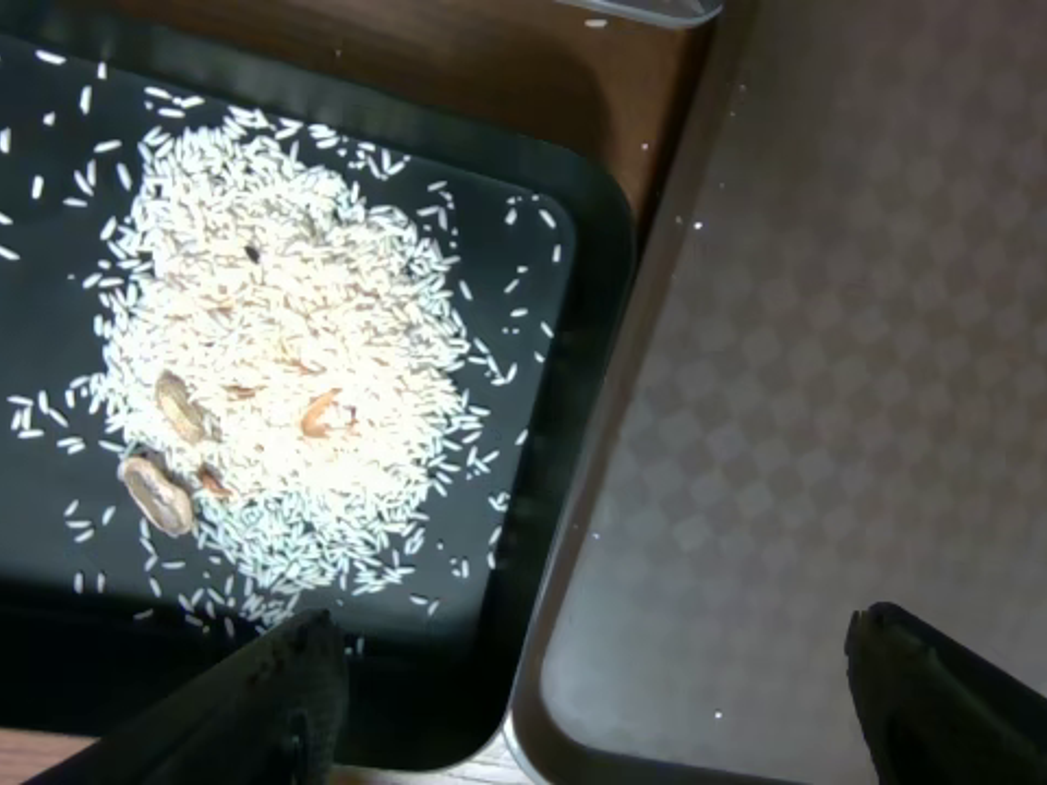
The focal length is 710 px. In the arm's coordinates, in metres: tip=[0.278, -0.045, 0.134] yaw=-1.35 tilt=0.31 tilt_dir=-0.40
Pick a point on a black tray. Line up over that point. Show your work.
Black tray: pixel (31, 655)
Going straight down, the gripper lands at: (509, 411)
Error right in the picture ≈ -0.144 m
Error up in the picture ≈ -0.069 m
Picture right, in the arm's axes = (cos(yaw), sin(yaw)) = (cos(-1.35), sin(-1.35)) = (0.219, -0.976)
Picture up, in the arm's axes = (-sin(yaw), cos(yaw)) = (0.976, 0.219)
Move = error right * picture right + error up * picture up = -0.144 * (0.219, -0.976) + (-0.069) * (0.976, 0.219) = (-0.099, 0.125) m
New position = tip + move = (0.278, -0.045) + (-0.099, 0.125) = (0.179, 0.080) m
Distance to move = sqrt((-0.099)^2 + 0.125^2) = 0.159 m
Lined up before moving (within 0.02 m)? 0.159 >= 0.02, so no
